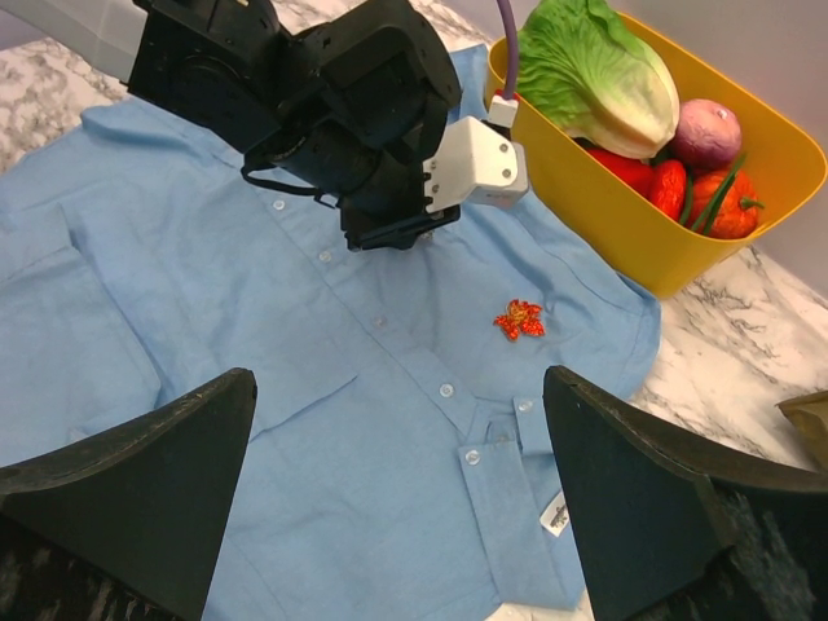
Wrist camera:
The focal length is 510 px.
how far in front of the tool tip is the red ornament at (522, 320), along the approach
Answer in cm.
21.7 centimeters
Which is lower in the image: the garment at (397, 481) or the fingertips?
The garment at (397, 481)
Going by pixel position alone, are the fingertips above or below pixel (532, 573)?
Above
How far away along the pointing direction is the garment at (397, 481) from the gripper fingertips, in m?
0.073 meters
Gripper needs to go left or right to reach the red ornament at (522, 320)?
Right
